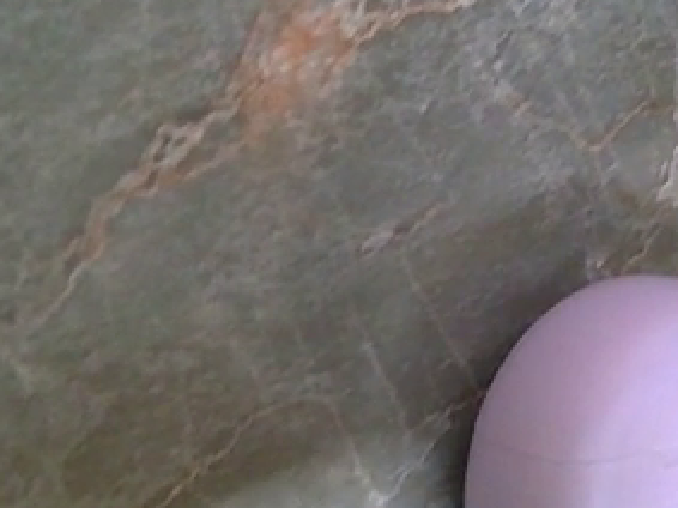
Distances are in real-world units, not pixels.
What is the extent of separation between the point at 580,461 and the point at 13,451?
0.186 ft

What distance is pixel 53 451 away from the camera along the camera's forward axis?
0.088 m

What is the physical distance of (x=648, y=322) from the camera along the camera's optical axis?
0.106m

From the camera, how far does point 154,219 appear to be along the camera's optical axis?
0.299 ft

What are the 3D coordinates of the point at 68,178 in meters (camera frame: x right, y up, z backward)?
(-0.024, 0.007, -0.086)

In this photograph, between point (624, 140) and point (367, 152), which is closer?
point (367, 152)

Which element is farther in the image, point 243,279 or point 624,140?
point 624,140

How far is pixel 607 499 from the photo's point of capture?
3.94 inches

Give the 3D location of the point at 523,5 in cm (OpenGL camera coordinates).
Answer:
(2.2, 3.0, -11.3)

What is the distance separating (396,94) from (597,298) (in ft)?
0.111

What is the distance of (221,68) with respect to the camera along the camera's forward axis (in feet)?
0.305

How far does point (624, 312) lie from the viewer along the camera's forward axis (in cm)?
10.7

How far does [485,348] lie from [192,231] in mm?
42

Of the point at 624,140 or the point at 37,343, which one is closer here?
the point at 37,343

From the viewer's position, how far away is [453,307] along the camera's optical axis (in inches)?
4.41

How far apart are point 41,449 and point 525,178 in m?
0.064

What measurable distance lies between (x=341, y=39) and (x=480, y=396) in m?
0.047

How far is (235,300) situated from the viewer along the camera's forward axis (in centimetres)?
9.6

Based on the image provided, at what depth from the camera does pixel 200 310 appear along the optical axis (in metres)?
0.094

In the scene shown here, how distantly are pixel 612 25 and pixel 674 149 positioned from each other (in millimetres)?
21

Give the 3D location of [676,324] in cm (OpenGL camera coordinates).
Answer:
(4.0, -0.8, -10.7)
